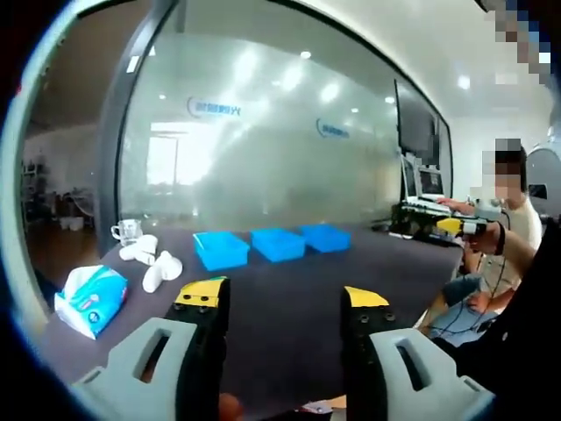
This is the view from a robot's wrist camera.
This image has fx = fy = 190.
depth to the dark table at column 298, row 307 - 0.287 m
farther of the point at column 234, row 131 and the point at column 221, row 271 - the point at column 234, row 131
estimated depth of the point at column 216, row 131 - 0.700 m
range to the point at column 145, row 156 - 0.581 m
the point at column 334, row 338 depth estimate - 0.203 m
depth reading for the point at column 207, row 195 - 0.718 m
the point at column 221, row 60 distance to camera - 0.648 m
line length the point at column 221, row 60 to the dark table at column 298, row 307 - 0.986 m
